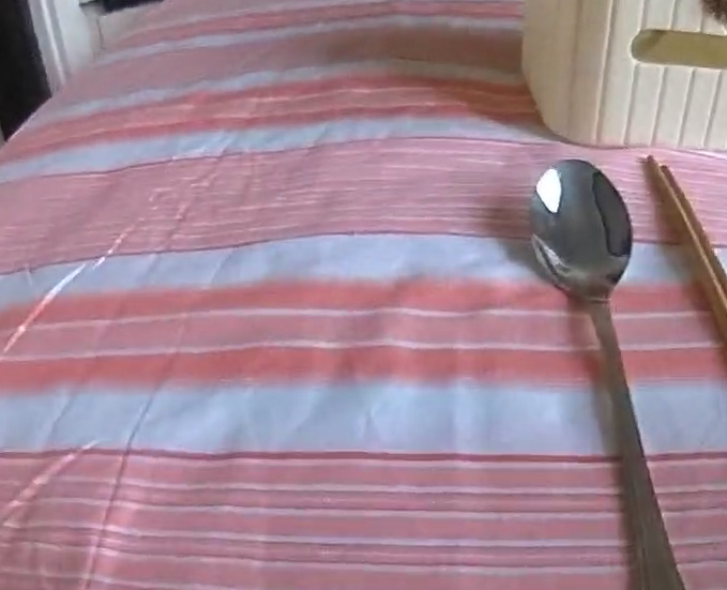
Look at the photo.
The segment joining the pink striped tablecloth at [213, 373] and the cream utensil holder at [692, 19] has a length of 25 centimetres.
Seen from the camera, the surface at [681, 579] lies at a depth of 14 centimetres.
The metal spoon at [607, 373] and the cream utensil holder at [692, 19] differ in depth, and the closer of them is the metal spoon.
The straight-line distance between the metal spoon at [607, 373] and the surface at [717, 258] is 9 centimetres.
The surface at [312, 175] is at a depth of 31 centimetres.
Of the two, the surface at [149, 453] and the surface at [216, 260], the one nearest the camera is the surface at [149, 453].
